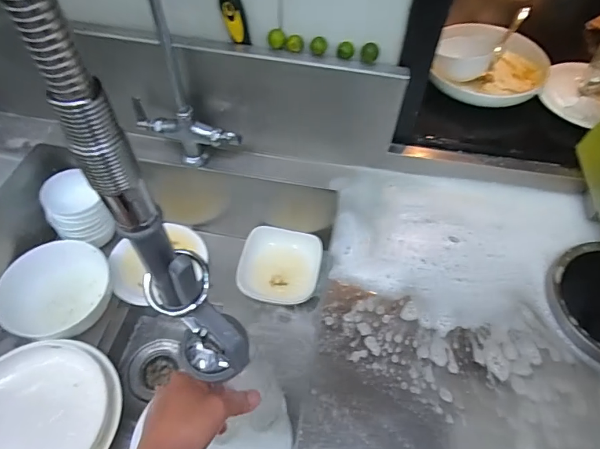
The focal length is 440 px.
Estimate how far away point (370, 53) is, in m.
0.631
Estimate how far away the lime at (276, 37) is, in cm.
64.8
